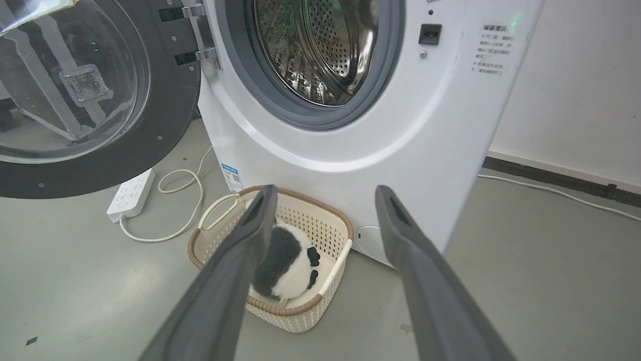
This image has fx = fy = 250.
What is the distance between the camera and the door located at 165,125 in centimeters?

48.8 centimeters

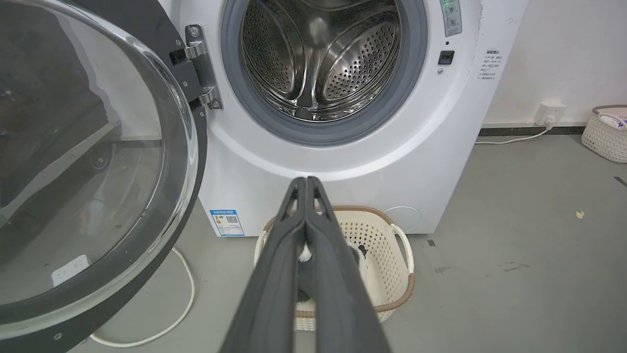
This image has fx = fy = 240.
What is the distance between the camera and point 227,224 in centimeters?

63.7 centimeters

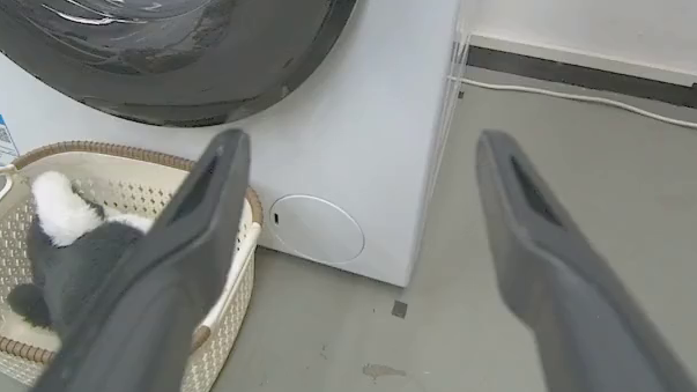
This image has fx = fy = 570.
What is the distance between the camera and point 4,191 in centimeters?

61.2 centimeters

